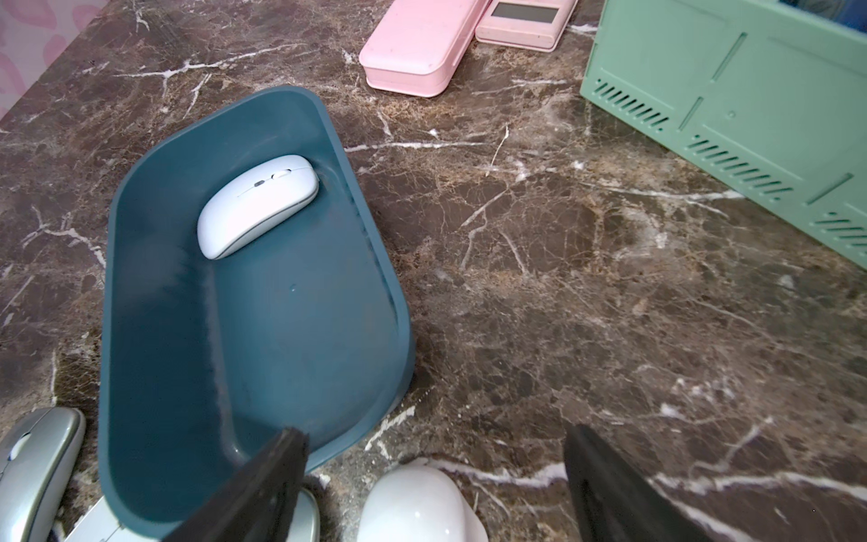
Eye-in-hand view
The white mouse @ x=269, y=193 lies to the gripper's left.
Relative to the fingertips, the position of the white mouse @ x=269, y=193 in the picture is higher.
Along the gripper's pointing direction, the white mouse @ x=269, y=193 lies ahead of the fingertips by 7.3 inches.
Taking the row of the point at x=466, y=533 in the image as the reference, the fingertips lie above it.
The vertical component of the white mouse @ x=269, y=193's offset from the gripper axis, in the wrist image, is 1.2 inches up.
